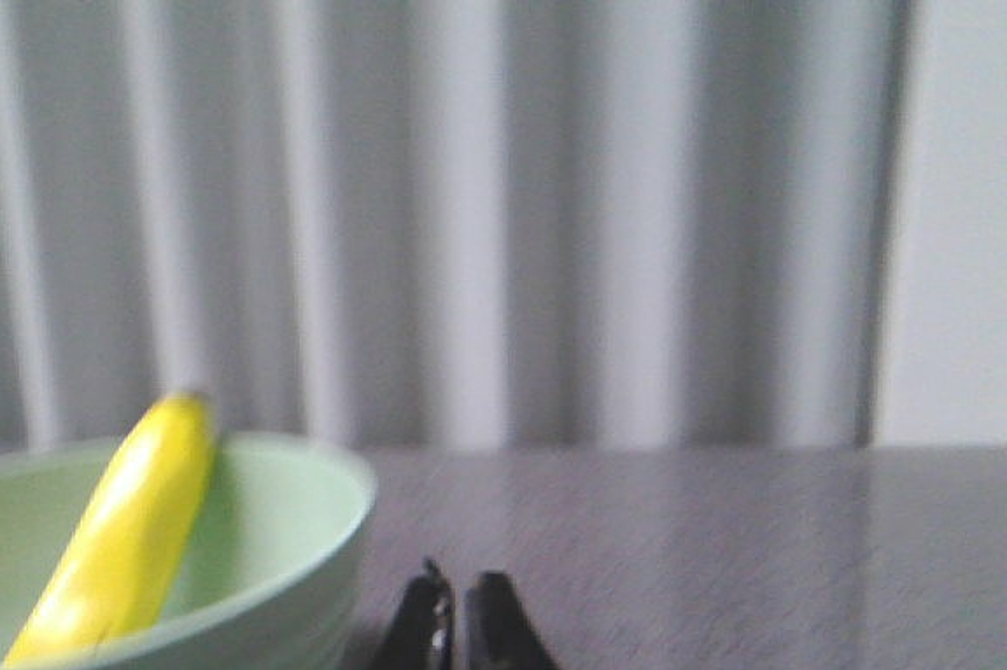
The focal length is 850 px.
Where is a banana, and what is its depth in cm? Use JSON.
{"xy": [105, 593], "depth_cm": 30.3}
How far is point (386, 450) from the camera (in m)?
0.740
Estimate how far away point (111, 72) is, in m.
0.715
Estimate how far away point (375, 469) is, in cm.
66.8
